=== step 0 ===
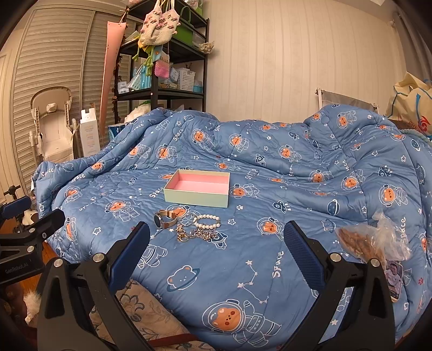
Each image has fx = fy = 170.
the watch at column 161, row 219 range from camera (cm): 38.6
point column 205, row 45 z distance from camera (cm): 128.8
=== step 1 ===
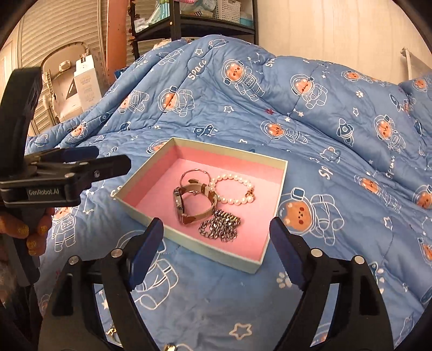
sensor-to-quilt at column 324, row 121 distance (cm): 32.4
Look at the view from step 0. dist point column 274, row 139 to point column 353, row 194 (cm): 48.7
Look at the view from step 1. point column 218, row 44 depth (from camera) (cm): 36.9
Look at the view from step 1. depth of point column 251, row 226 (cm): 20.6
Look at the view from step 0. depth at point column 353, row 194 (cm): 40.6
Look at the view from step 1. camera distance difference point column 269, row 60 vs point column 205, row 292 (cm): 25.7
